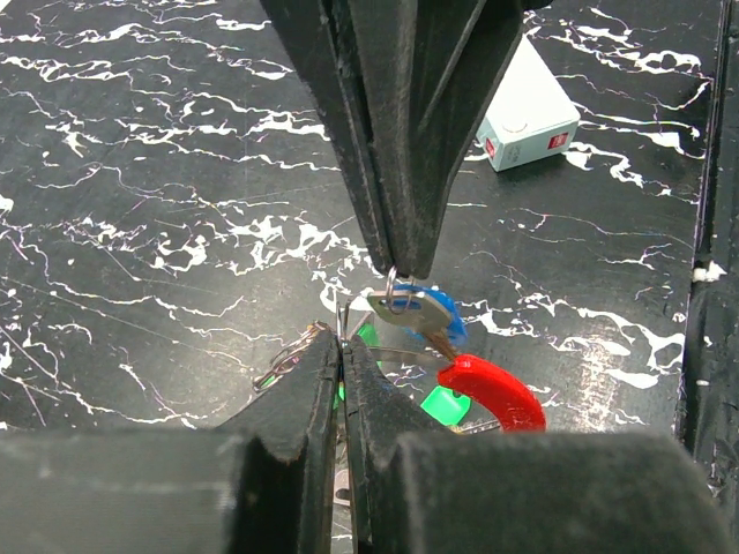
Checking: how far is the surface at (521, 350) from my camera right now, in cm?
29.8 centimetres
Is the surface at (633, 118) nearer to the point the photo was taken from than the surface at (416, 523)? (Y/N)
N
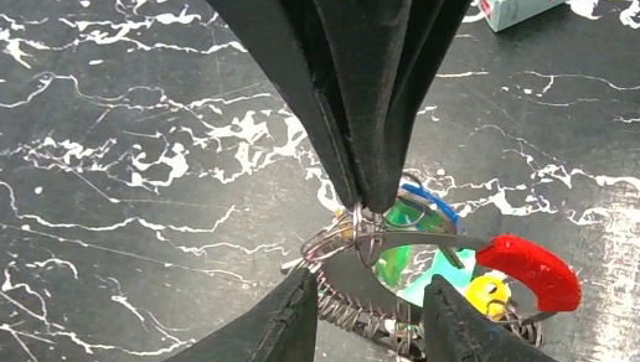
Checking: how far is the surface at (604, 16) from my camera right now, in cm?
32.1 centimetres
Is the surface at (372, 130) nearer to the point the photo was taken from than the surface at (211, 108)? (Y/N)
Y
